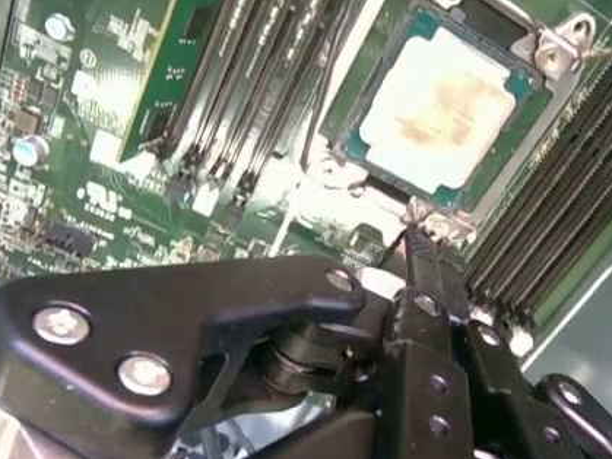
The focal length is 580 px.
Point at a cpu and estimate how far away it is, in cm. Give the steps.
Pixel: (449, 110)
Opposite edges: (399, 177), (475, 49)
Span in pixels = sqrt((475 - 399)**2 + (177 - 49)**2) = 149 px
True span ~ 4.9 cm
Depth = focal length * true span / span in pixels = 580 * 4.9 / 149 = 19.1 cm
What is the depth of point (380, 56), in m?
0.191
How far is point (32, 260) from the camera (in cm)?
23.0
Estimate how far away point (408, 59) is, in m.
0.186
